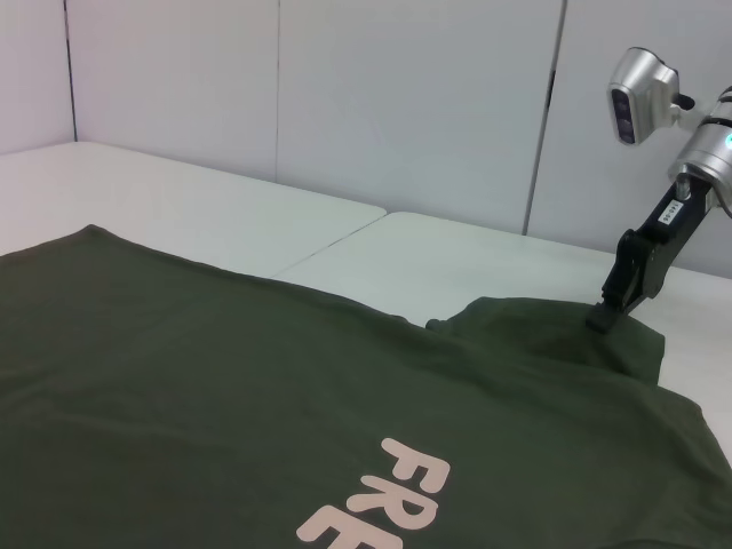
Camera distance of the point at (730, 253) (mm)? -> roughly 790 mm
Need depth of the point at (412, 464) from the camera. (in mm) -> roughly 435 mm
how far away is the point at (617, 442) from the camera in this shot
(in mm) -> roughly 469 mm
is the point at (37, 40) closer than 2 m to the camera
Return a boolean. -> true
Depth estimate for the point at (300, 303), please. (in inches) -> roughly 25.1 in
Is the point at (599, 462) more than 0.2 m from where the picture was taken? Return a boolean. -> true
